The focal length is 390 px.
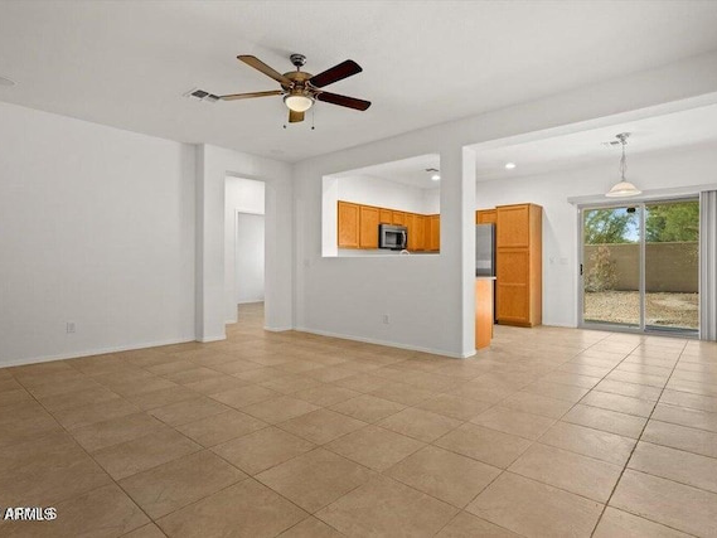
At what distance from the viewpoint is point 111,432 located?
2.70m

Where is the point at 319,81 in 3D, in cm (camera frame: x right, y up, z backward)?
(-31, 152, -320)

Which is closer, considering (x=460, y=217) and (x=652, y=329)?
(x=460, y=217)

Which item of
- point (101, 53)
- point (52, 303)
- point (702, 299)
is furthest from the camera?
point (702, 299)

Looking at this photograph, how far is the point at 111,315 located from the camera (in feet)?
17.2

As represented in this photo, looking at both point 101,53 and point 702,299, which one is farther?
point 702,299

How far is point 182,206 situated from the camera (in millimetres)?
5944

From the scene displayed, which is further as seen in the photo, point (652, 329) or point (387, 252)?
point (387, 252)

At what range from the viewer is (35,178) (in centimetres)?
466

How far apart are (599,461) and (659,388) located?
6.29ft

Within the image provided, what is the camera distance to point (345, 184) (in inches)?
299

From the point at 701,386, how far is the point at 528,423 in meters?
2.16

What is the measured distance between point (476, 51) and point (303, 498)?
11.3 feet

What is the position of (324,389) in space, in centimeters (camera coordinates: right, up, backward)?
(-31, -110, -361)

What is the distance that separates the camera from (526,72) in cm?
360

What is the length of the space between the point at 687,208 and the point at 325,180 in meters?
5.95

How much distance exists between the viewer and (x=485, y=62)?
3.45 metres

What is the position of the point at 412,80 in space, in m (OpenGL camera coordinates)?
(0.53, 1.82, -3.80)

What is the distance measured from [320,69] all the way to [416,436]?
126 inches

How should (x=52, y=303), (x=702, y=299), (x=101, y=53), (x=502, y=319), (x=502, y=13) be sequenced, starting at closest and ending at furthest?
(x=502, y=13) → (x=101, y=53) → (x=52, y=303) → (x=702, y=299) → (x=502, y=319)

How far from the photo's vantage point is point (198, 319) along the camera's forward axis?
6.01 metres

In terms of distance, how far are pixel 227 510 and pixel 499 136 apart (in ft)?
14.2

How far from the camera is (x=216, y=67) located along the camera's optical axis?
360cm
